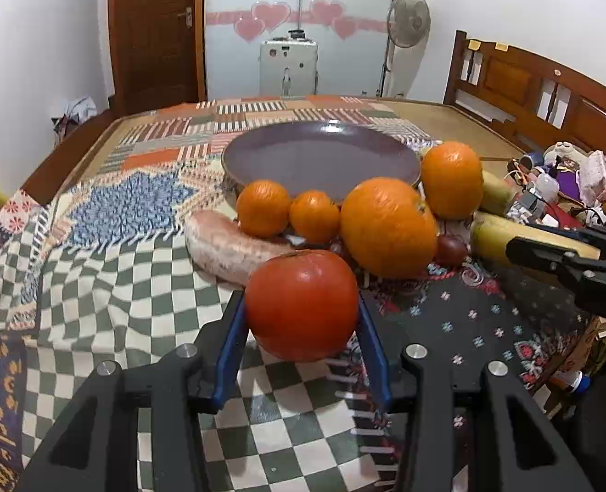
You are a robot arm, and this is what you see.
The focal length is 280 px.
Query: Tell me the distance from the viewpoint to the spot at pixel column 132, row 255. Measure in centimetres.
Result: Approx. 17.9 cm.
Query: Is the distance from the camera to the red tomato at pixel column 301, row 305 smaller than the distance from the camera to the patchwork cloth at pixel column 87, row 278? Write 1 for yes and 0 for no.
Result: 1
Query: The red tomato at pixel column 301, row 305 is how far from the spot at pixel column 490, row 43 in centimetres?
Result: Approx. 171.6 cm.
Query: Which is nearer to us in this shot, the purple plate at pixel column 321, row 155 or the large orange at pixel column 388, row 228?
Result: The large orange.
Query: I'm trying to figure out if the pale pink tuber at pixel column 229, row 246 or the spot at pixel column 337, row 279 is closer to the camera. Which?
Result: The spot at pixel column 337, row 279.
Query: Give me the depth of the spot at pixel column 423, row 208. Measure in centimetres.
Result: Approx. 15.3 cm.
